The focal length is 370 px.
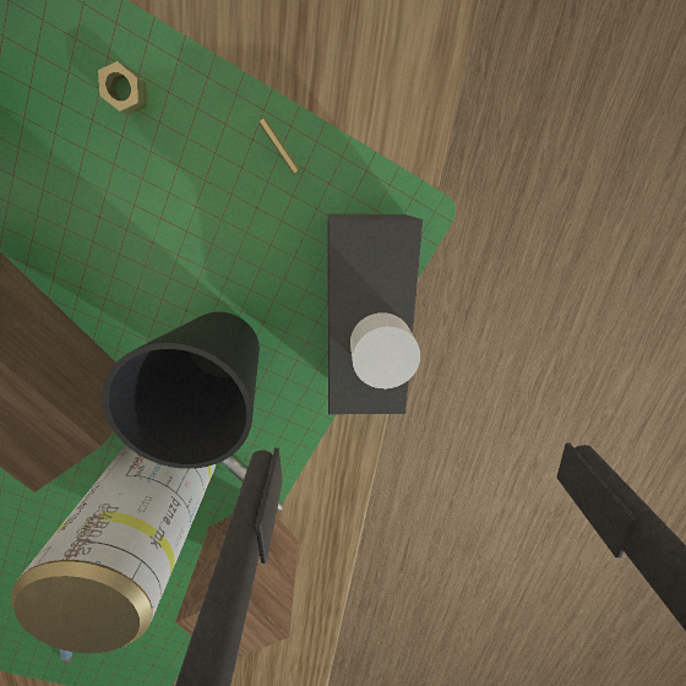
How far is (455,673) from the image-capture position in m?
1.50

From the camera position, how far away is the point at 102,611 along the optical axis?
0.588 ft

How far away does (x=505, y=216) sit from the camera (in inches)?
32.89

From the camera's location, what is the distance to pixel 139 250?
234 mm

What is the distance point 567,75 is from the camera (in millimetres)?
737

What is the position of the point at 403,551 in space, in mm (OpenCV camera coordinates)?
(201, 691, 1229)

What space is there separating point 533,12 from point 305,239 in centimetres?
81.7

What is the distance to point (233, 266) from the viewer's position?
24.0cm

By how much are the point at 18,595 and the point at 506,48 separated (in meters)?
0.99

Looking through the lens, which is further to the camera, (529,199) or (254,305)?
(529,199)

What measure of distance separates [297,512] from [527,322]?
2.683 ft

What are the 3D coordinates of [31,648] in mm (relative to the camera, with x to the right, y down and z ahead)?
(-318, 311, 379)

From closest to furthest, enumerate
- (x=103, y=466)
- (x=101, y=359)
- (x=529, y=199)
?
(x=101, y=359)
(x=103, y=466)
(x=529, y=199)

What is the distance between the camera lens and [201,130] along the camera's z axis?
210 mm

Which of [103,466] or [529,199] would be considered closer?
[103,466]

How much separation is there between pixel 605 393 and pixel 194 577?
3.668 feet

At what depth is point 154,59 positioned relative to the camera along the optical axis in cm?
19.7
